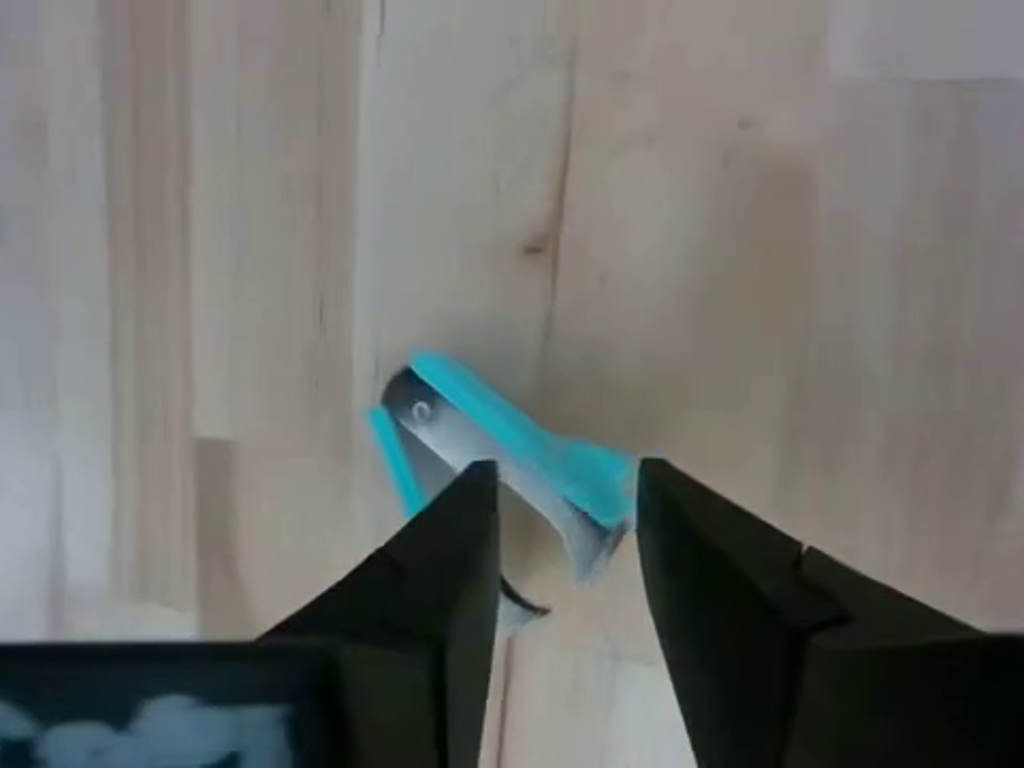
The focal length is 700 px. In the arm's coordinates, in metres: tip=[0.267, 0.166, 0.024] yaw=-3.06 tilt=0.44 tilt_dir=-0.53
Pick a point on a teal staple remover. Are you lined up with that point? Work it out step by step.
Teal staple remover: pixel (446, 425)
Where the gripper would land: (609, 477)
Error right in the image ≈ -0.031 m
Error up in the image ≈ 0.008 m
Image right, in the arm's axes = (cos(yaw), sin(yaw)) = (cos(-3.06), sin(-3.06)) = (-0.997, -0.082)
Image up, in the arm's axes = (-sin(yaw), cos(yaw)) = (0.082, -0.997)
Move = error right * image right + error up * image up = -0.031 * (-0.997, -0.082) + 0.008 * (0.082, -0.997) = (0.032, -0.005) m
Target = tip + move = (0.267, 0.166) + (0.032, -0.005) = (0.299, 0.161) m
Length of the move = sqrt(0.032^2 + (-0.005)^2) = 0.032 m
Lined up (within 0.02 m)? 0.032 >= 0.02, so no
